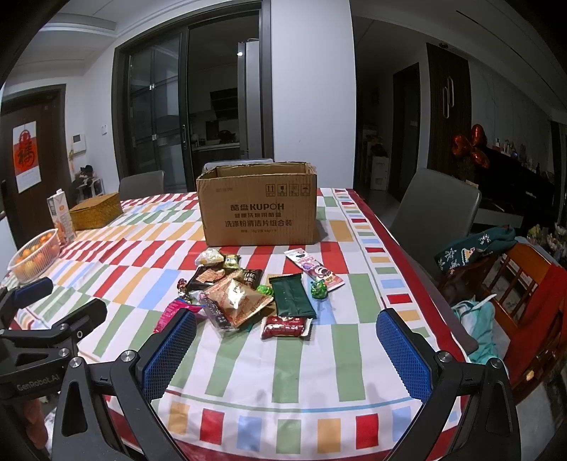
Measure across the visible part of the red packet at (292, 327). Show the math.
Real span ≈ 6.1 cm
Edge pixels: (261, 327), (310, 327)
Span in the image = 310 − 261 = 49 px
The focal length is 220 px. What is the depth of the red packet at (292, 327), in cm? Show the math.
Depth = focal length × real span / span in the image = 220 × 6.1 / 49 = 27.4 cm
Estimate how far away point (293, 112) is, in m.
1.341
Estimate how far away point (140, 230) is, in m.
0.556
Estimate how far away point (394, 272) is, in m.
0.365
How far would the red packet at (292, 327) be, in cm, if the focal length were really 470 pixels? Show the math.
Depth = focal length × real span / span in the image = 470 × 6.1 / 49 = 58.5 cm
